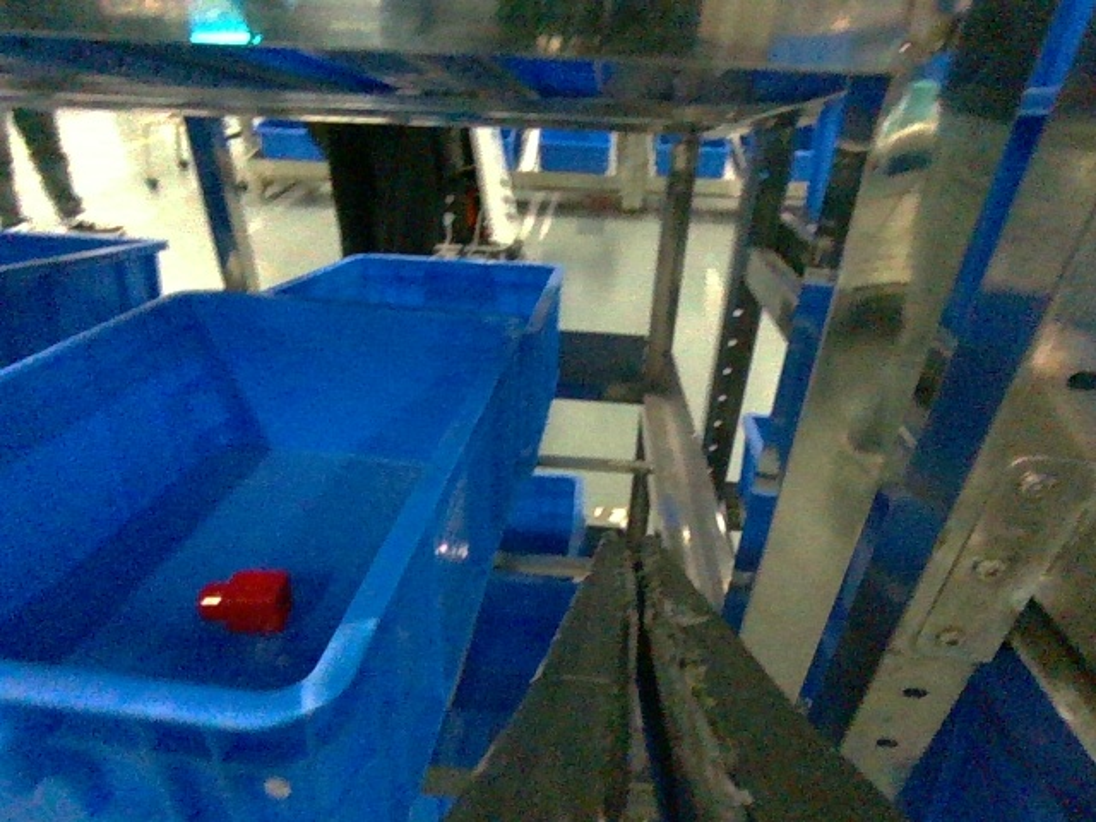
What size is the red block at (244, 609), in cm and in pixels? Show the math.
Physical size ≈ 4.4 cm
Edges: (244, 571), (244, 634)
Size in pixels = 634 − 571 = 63 px
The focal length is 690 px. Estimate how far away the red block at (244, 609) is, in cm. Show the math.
Depth = focal length × physical size ÷ size in pixels = 690 × 4.4 ÷ 63 = 48.2 cm
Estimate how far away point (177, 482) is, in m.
0.632
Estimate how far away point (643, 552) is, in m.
0.094
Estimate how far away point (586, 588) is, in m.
0.086
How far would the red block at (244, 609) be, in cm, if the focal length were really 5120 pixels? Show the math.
Depth = focal length × physical size ÷ size in pixels = 5120 × 4.4 ÷ 63 = 357.6 cm
